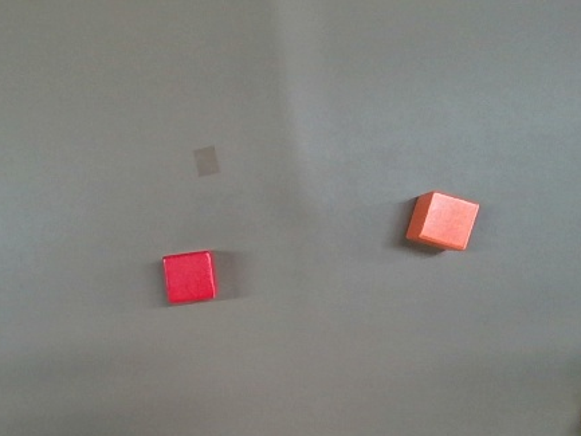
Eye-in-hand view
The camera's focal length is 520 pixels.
To line the red block at (189, 273) up vertically with the orange cube at (443, 219) in the picture, must the red block at (189, 273) slide to the left?
a. no
b. yes
a.
Sliding the orange cube at (443, 219) toward the red block at (189, 273)? Push it right or left, as the camera sees it?
a. right
b. left
b.
